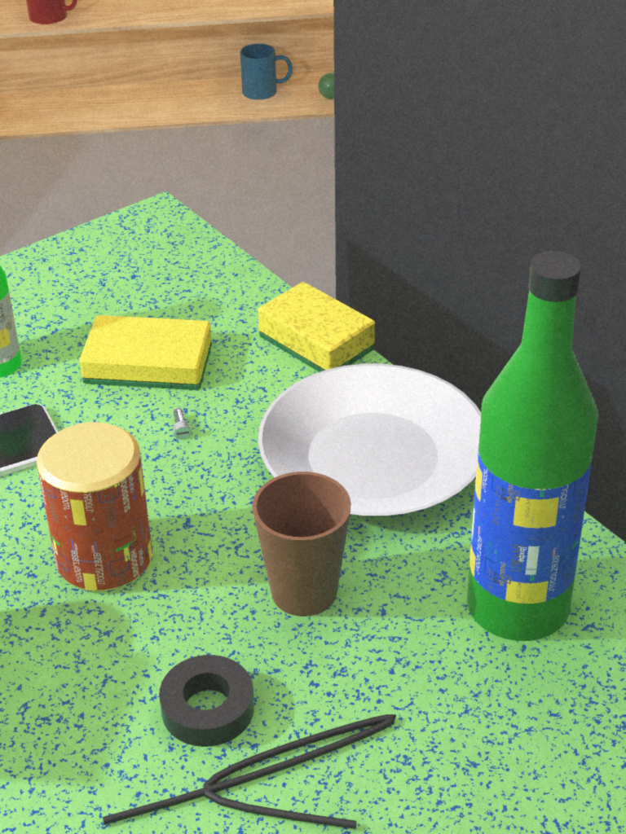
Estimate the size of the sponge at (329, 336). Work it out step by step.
True size ≈ 9.8 cm
Endpoints: (268, 302), (363, 355)
Size in the image = √((363 - 268)² + (355 - 302)²) = 109 px
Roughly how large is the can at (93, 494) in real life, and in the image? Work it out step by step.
True size ≈ 12.6 cm
Endpoints: (83, 424), (107, 590)
Size in the image = √((107 - 83)² + (590 - 424)²) = 168 px
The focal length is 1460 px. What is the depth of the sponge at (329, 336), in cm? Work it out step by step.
Distance from the camera = focal length × true size / size in the image = 1460 × 9.8 / 109 = 131.3 cm
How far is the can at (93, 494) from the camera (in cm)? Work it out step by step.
Distance from the camera = focal length × true size / size in the image = 1460 × 12.6 / 168 = 109.5 cm
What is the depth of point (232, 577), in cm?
110.3
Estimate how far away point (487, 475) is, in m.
0.973
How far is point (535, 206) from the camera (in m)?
1.413
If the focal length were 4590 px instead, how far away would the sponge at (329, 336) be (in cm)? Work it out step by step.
Distance from the camera = focal length × true size / size in the image = 4590 × 9.8 / 109 = 412.7 cm
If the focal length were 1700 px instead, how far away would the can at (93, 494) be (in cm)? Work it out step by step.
Distance from the camera = focal length × true size / size in the image = 1700 × 12.6 / 168 = 127.5 cm
